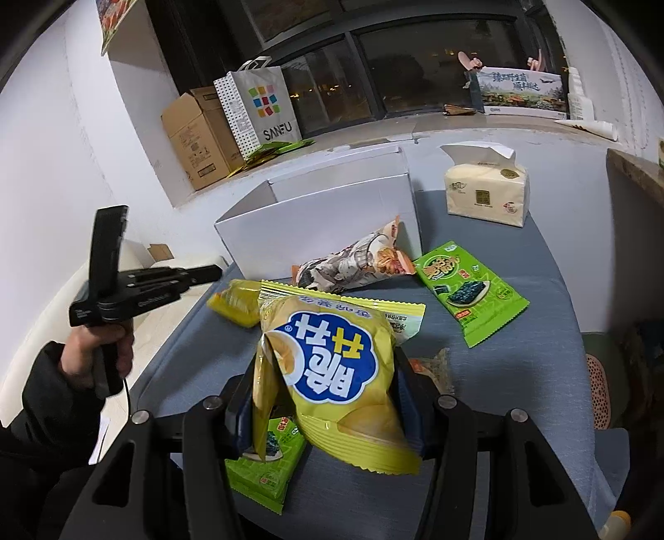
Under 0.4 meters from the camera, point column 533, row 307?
Yes.

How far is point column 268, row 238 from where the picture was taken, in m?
0.344

